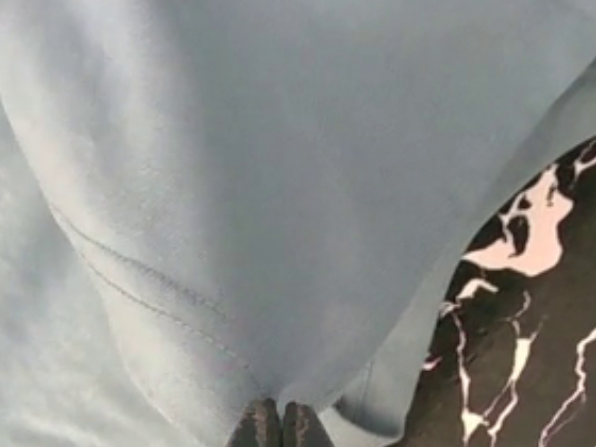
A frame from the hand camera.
Input: Find the depth of point <35, 45>. Give it in mm.
Output: 261mm.
Input: From the camera's point of view, which is nearer: point <75, 379> or point <526, 13>?
Output: Point <526, 13>.
Input: How far away does point <467, 439> sit from the point where this was shot (mm)?
Output: 314mm.
Input: Along the viewing direction, how far away is point <524, 84> (mm)?
Output: 275mm.
Input: Can you measure point <58, 199> to point <524, 84> (mm)?
Output: 153mm.
Input: How far back from the lens is point <241, 77> (mm)?
Output: 265mm.
Input: How far does point <58, 199> lie from the point of view of this shot (mm)?
Output: 261mm.
Input: What is the Euclidean distance between point <526, 13> and point <241, 77> (mm)?
Output: 92mm.
